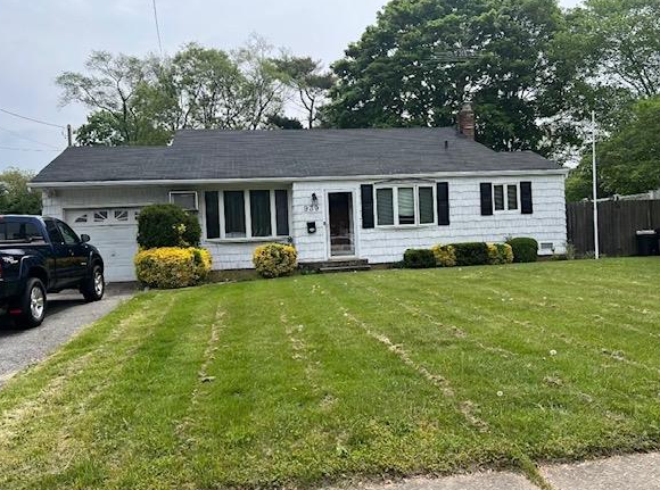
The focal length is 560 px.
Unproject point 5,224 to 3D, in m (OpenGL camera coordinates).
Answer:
(-5.51, 0.35, -9.54)

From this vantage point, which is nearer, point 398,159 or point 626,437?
point 626,437

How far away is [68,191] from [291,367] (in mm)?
13034

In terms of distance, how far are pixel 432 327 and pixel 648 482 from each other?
3684 mm

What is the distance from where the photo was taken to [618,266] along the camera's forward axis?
14.1 m

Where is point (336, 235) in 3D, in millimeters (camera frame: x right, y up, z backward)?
(197, 287, -17752)

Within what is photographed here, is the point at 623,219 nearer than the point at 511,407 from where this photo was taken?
No

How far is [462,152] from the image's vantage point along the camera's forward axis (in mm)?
18950

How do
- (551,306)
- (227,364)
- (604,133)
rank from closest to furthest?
1. (227,364)
2. (551,306)
3. (604,133)

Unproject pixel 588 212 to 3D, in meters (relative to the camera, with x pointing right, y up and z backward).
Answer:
(9.38, 1.20, -20.43)

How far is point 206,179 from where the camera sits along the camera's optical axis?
51.8 feet

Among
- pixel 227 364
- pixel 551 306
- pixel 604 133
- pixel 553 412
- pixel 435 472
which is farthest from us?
pixel 604 133

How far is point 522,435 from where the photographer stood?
348cm

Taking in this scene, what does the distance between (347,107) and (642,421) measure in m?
29.0

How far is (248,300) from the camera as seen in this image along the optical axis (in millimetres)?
10007

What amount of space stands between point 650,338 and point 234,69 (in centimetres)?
3693

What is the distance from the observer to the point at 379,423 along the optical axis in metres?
3.69

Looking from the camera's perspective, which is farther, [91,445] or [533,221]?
[533,221]

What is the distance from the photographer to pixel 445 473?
10.3 ft

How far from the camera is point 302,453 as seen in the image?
333 cm

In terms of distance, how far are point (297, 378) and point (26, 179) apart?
198 ft

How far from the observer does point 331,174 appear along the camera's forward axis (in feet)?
54.8

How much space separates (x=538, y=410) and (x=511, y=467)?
77 cm
